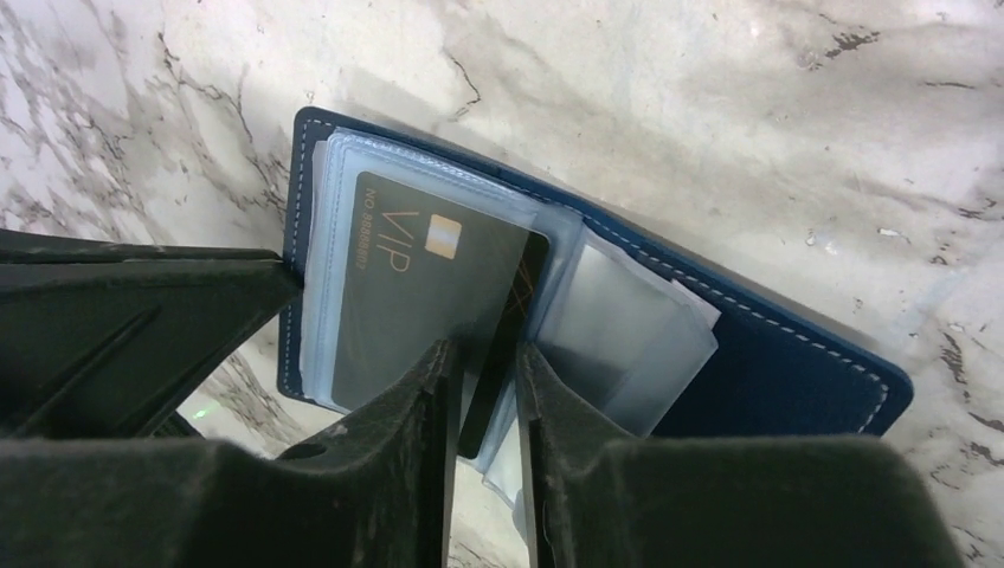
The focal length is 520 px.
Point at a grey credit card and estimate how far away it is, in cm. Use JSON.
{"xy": [433, 251], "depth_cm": 13.6}
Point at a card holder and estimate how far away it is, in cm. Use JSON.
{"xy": [789, 381], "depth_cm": 11.2}
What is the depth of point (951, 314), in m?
0.097
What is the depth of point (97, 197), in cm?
28.6
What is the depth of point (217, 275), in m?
0.143
